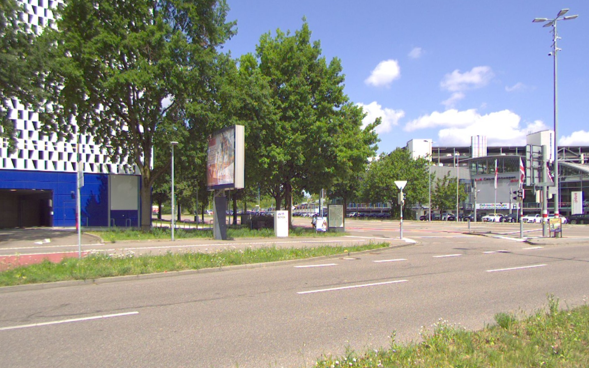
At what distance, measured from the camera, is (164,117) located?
22765mm

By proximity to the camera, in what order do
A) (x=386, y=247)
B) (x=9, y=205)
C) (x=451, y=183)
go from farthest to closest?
(x=451, y=183) → (x=9, y=205) → (x=386, y=247)

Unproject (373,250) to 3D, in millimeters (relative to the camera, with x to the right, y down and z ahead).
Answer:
(3160, 2564, 16210)

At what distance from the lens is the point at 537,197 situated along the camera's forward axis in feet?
99.1

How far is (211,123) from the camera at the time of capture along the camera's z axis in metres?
24.4

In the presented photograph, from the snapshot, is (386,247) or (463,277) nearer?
(463,277)

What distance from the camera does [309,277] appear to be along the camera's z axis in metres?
9.23

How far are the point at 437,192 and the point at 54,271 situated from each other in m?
62.3

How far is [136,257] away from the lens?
1088 centimetres

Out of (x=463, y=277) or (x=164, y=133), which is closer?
(x=463, y=277)

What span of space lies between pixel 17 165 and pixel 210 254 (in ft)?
90.9

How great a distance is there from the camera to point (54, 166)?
109ft

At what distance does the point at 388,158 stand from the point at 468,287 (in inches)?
2708

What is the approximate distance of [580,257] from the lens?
13608 mm

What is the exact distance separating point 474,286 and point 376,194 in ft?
236

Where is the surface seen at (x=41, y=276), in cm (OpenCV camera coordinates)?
(-556, 194, 853)

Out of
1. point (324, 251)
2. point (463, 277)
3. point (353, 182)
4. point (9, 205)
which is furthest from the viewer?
point (353, 182)

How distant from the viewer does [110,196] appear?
96.3 feet

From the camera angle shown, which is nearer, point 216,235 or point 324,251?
point 324,251

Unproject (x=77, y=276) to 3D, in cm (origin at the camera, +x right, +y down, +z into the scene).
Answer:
(-492, 200, 883)

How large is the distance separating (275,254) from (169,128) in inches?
510

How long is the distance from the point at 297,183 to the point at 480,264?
21.9 metres

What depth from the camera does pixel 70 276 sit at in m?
8.75
